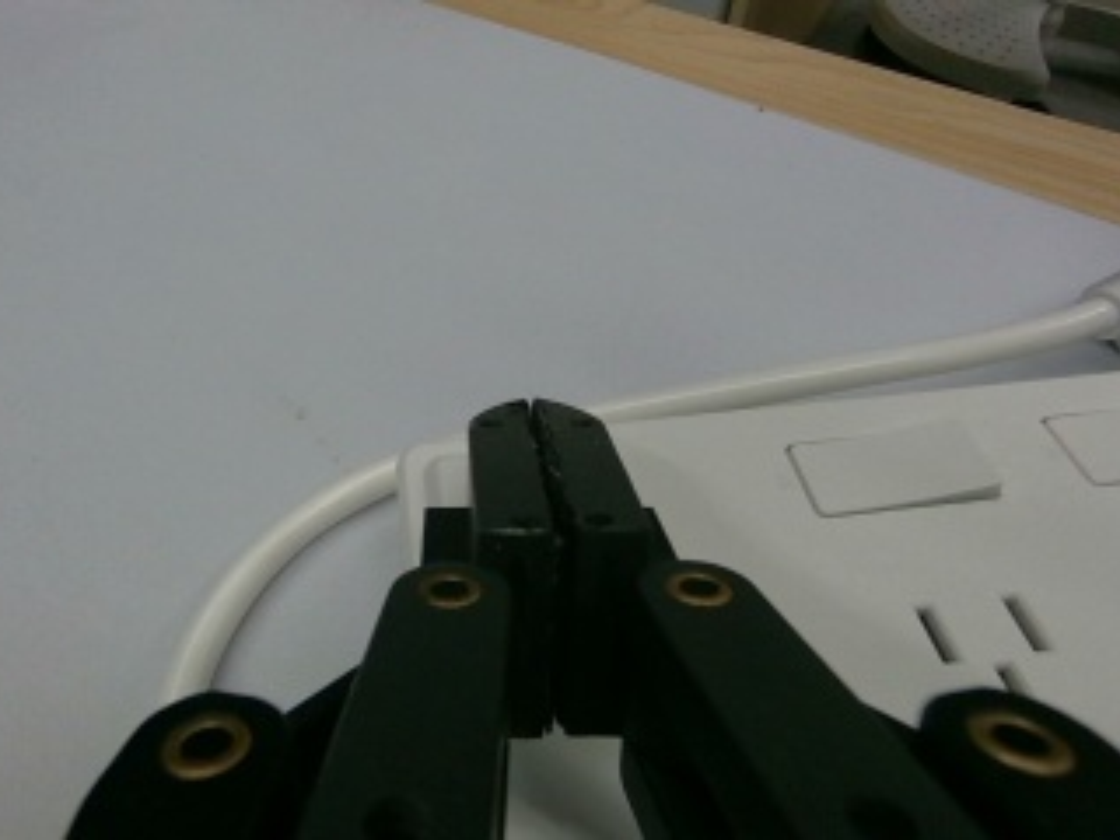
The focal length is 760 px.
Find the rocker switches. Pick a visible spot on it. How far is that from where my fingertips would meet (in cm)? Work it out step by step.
Where the fingertips would meet: pixel (523, 477), depth: about 11.2 cm
Rocker switches: pixel (890, 474), depth: about 11.6 cm
Forward = object depth - fingertip depth = 11.6 - 11.2 = 0.4 cm
Right of the fingertips: about 5.7 cm
Down from the fingertips: about 0.0 cm
Straight-line distance = sqrt(forward^2 + right^2 + down^2) = sqrt(0.4^2 + 5.7^2 + 0.0^2) = 5.7 cm
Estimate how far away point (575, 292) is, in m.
0.182
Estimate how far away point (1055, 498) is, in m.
0.113
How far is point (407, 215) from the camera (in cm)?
20.2
